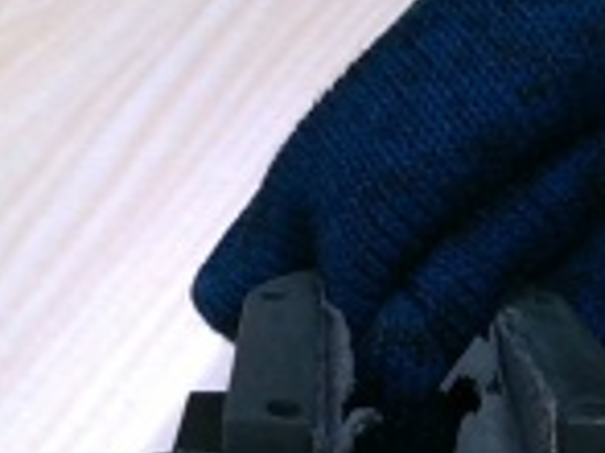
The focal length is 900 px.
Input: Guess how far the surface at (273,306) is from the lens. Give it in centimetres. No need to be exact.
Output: Its depth is about 10 centimetres.
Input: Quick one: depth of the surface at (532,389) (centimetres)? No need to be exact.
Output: 8 centimetres.
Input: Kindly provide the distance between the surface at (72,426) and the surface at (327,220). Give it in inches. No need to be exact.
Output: Around 6 inches, point to point.
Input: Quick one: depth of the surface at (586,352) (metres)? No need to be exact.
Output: About 0.09 metres.
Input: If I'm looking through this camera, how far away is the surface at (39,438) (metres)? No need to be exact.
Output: Roughly 0.23 metres.
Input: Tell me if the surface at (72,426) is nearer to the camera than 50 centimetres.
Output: Yes
